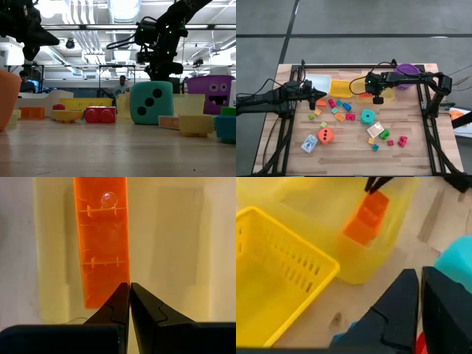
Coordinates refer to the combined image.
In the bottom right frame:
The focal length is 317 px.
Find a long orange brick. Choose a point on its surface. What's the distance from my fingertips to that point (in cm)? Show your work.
Where the fingertips would meet: pixel (419, 280), depth ≈ 11.0 cm
Long orange brick: pixel (366, 219), depth ≈ 39.0 cm
Ahead = object depth − fingertip depth = 39.0 − 11.0 = 28.0 cm
Right of the fingertips ≈ -3.9 cm
Down from the fingertips ≈ -2.6 cm
Distance = √(ahead² + right² + down²) = √(28.0² + (-3.9)² + (-2.6)²) = 28.4 cm
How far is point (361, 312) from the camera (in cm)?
34.8
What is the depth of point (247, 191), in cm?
32.9
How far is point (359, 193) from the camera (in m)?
0.522
